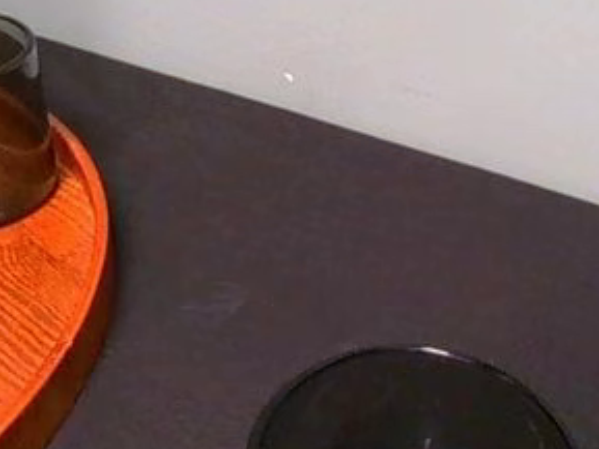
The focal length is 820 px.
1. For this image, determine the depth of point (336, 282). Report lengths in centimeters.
It's 29.6 cm away.
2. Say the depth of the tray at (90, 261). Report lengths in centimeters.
27.7 cm.
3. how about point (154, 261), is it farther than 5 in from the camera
Yes
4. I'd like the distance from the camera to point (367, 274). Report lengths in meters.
0.301 m, roughly.
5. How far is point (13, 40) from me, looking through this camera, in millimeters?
315 mm or so.
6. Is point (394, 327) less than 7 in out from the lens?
No
